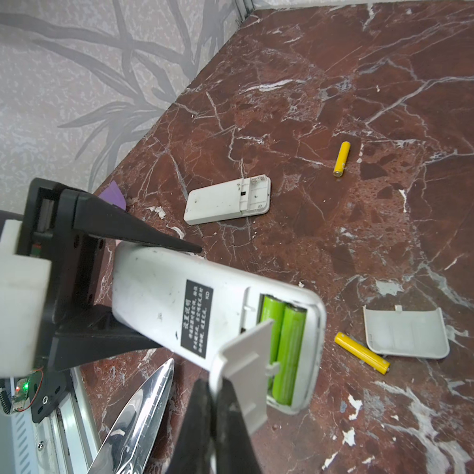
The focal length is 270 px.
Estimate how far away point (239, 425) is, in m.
0.071
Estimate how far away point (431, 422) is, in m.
0.197
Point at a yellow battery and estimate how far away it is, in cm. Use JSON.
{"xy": [347, 145], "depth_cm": 32.9}
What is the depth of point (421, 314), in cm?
22.7
